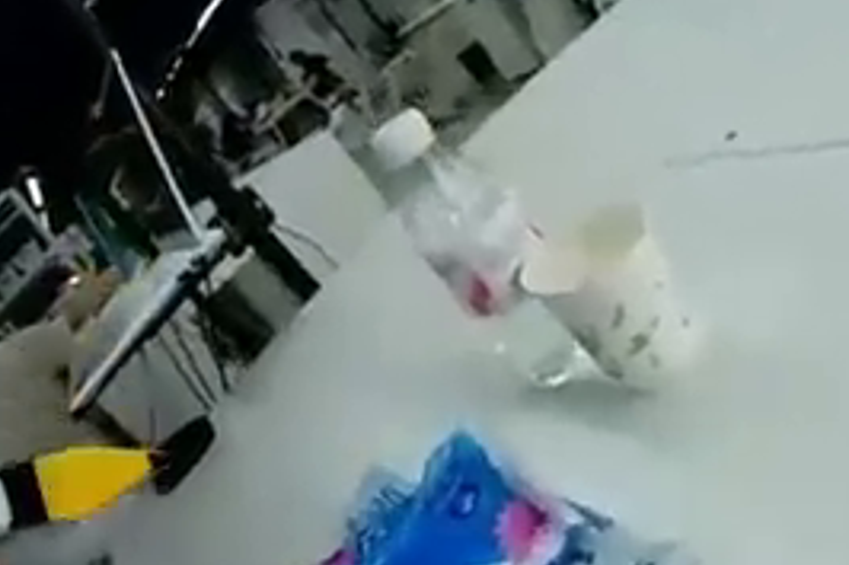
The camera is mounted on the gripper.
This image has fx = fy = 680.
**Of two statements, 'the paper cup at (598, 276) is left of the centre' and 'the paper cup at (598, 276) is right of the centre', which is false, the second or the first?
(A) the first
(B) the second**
(A)

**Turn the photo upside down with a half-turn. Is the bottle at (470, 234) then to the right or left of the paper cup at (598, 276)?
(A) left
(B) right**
(B)

